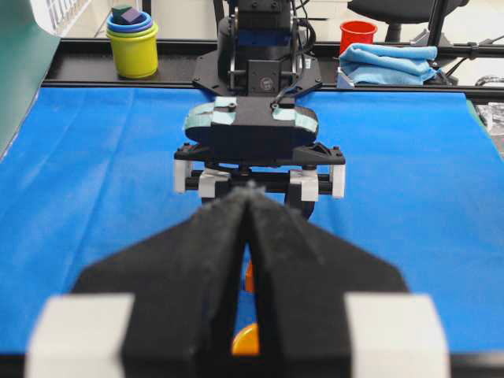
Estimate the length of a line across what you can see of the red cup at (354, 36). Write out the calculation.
Actual span: about 6.2 cm
Opposite edges: (341, 36), (373, 37)
Span in pixels = sqrt((373 - 341)^2 + (37 - 36)^2) = 32 px
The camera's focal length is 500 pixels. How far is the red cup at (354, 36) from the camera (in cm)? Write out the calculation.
Depth = focal length * actual span / span in pixels = 500 * 6.2 / 32 = 96.9 cm
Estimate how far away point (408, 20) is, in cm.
197.7
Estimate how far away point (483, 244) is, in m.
0.58
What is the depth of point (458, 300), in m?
0.51
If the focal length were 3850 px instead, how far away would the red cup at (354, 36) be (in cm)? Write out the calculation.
Depth = focal length * actual span / span in pixels = 3850 * 6.2 / 32 = 745.9 cm
